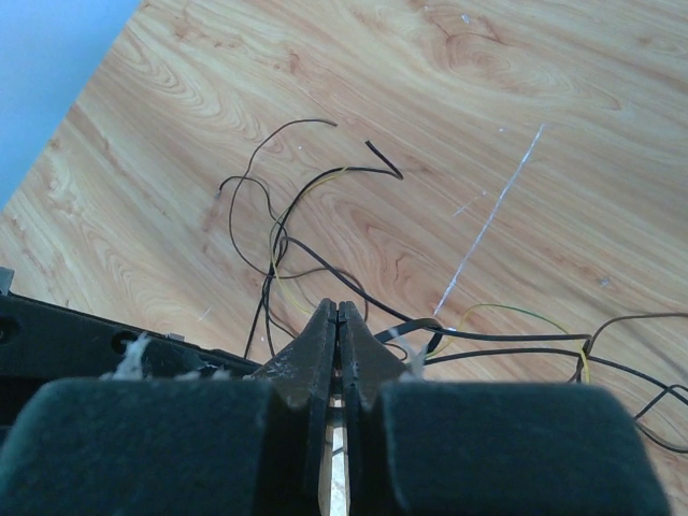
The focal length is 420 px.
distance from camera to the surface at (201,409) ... 3.3 centimeters
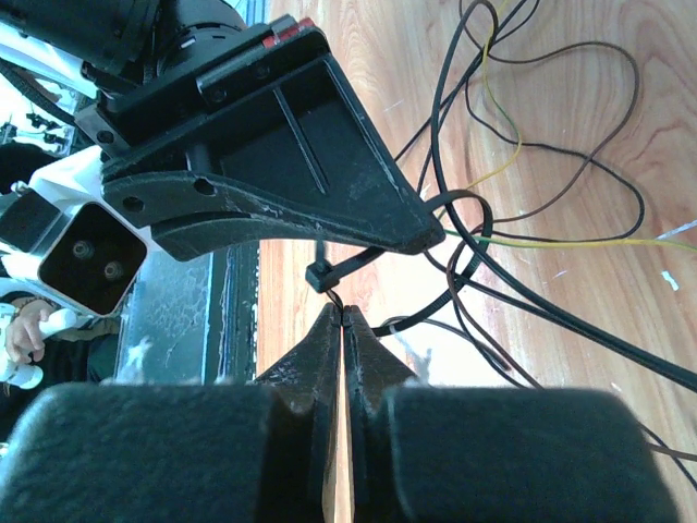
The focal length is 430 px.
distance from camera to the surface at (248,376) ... 44.4 centimeters
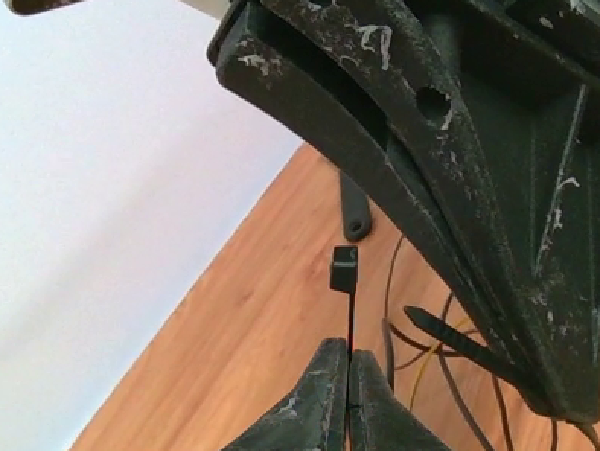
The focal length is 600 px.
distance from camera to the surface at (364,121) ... 14.1 centimeters
